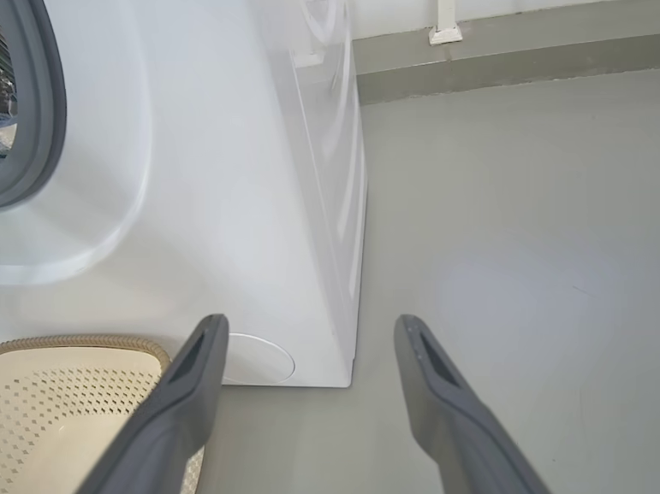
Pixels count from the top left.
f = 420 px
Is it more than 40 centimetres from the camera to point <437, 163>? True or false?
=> true
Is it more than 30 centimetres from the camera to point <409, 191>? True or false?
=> true
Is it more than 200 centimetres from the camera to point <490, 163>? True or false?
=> false
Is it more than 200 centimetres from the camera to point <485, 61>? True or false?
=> false
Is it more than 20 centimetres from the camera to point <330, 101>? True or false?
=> true
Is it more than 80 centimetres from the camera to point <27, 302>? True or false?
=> false
